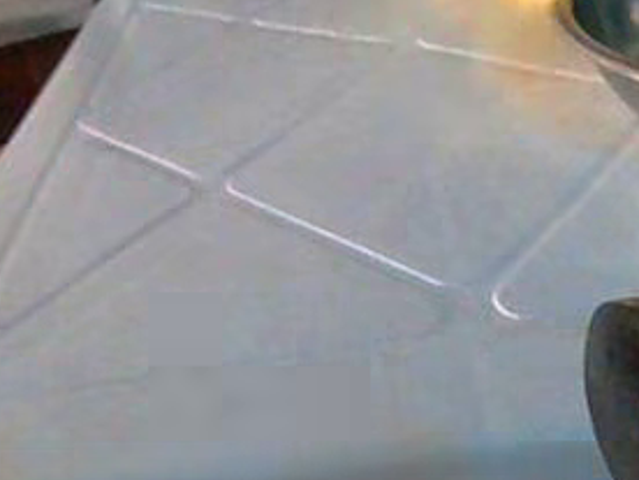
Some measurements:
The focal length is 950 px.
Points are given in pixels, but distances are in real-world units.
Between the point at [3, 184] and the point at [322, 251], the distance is 15cm.
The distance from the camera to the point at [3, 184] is 35cm.
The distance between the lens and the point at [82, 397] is 22cm.
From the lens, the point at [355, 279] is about 24cm away.
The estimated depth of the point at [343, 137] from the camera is 32cm.
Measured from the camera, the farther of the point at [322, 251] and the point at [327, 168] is the point at [327, 168].
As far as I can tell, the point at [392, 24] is 40cm from the camera.
